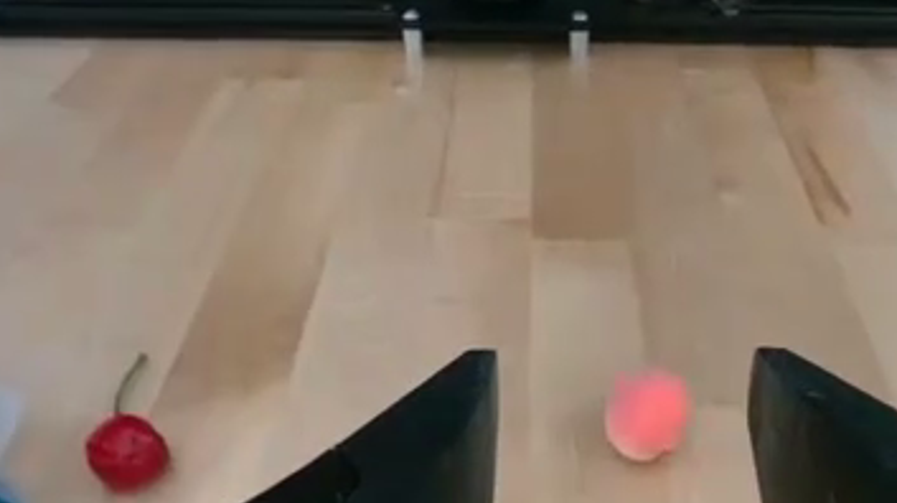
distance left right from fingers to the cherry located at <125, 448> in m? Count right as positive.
-0.153
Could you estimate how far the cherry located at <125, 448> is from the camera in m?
0.274
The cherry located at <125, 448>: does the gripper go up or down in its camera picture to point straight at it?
down
